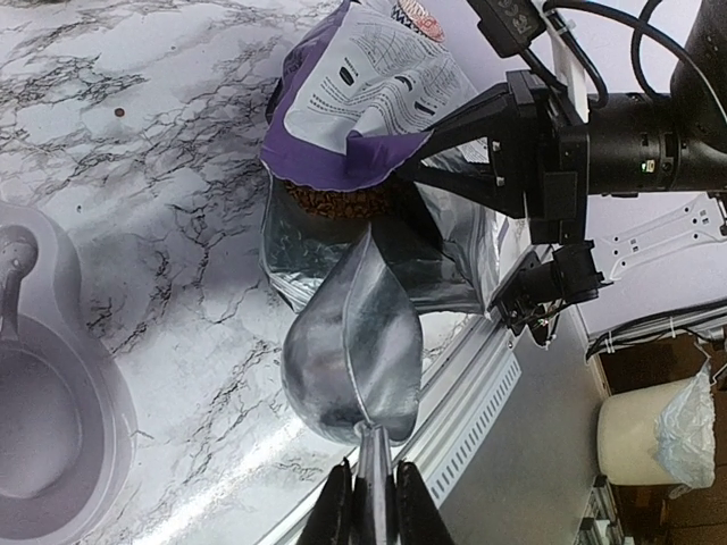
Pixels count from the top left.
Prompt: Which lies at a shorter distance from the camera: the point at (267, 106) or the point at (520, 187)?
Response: the point at (520, 187)

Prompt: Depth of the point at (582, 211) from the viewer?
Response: ~161 millimetres

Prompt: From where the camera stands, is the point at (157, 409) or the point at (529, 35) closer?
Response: the point at (529, 35)

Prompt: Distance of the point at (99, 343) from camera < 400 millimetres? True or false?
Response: true

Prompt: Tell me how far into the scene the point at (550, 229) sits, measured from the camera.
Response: ~173 millimetres

